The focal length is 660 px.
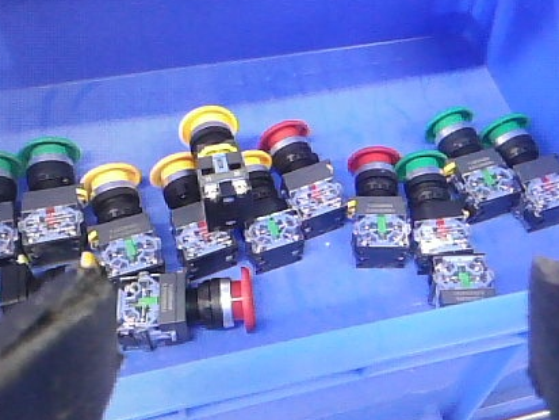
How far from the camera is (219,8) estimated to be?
0.484 m

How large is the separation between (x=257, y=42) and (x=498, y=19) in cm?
19.0

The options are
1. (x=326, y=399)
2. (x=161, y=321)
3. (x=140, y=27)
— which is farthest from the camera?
(x=140, y=27)

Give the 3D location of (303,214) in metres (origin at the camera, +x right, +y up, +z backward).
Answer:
(0.016, -0.003, -0.428)

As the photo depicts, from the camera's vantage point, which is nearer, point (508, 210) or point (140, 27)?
point (508, 210)

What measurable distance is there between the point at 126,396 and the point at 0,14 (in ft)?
1.069

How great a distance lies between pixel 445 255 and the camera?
40.8cm

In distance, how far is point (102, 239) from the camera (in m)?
0.412

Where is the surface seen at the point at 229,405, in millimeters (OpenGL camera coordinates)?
(-17, -68, -241)

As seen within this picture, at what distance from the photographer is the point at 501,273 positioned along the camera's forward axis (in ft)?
1.411

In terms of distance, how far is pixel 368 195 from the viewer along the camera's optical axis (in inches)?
17.09

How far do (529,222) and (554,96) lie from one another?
0.292 feet

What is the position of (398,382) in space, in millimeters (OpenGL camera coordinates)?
(51, -73, -289)

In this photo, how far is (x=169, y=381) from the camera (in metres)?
0.232

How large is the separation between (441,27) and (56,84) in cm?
31.5

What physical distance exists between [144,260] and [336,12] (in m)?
0.246

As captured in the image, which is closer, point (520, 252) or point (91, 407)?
point (91, 407)

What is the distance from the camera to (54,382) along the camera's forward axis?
8.7 cm

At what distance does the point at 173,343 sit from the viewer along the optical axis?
39.8 centimetres

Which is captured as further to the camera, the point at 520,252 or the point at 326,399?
the point at 520,252

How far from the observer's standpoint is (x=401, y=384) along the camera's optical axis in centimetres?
29.1

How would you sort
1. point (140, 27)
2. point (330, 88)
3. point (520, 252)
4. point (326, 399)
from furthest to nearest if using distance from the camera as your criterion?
point (330, 88)
point (140, 27)
point (520, 252)
point (326, 399)

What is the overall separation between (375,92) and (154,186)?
187mm
